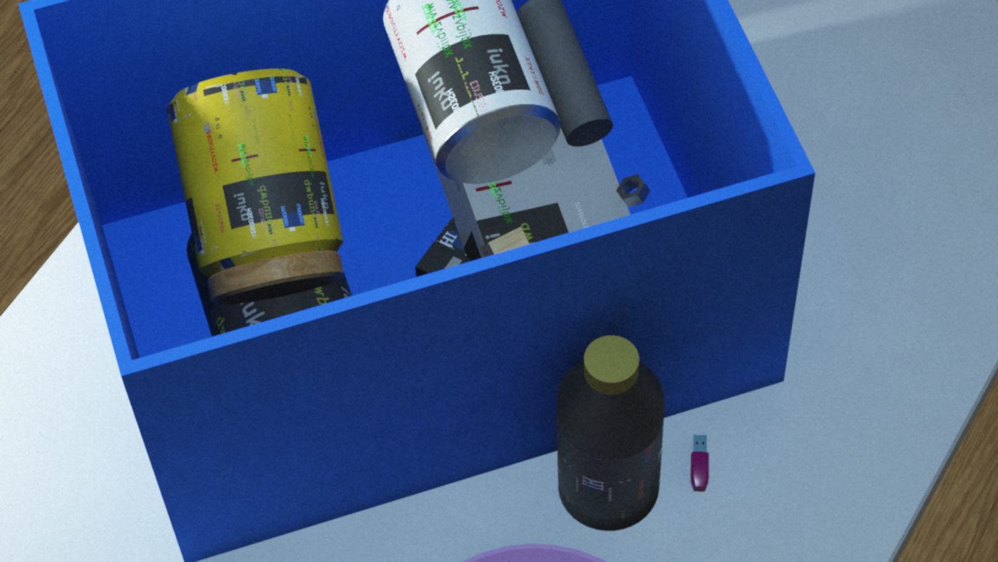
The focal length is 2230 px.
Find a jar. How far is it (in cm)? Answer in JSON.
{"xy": [256, 185], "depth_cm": 123.7}
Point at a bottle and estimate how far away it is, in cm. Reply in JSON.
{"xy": [609, 436], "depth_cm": 123.3}
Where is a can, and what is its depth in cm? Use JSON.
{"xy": [473, 85], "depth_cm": 123.4}
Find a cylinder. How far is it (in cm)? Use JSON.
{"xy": [565, 72], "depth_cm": 131.3}
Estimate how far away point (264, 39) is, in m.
1.35
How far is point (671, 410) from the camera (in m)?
1.36
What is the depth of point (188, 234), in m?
1.44
